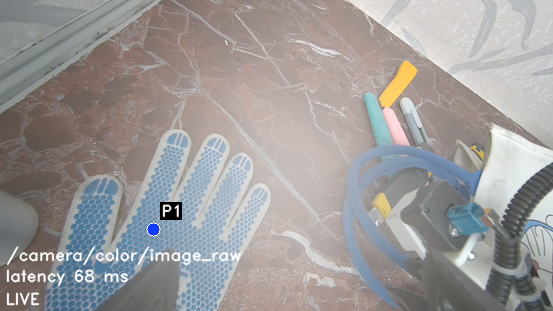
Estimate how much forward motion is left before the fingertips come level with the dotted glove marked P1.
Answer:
About 8.7 centimeters, forward only.
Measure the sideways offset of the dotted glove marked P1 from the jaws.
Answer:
From here, 12.9 centimeters to the left.
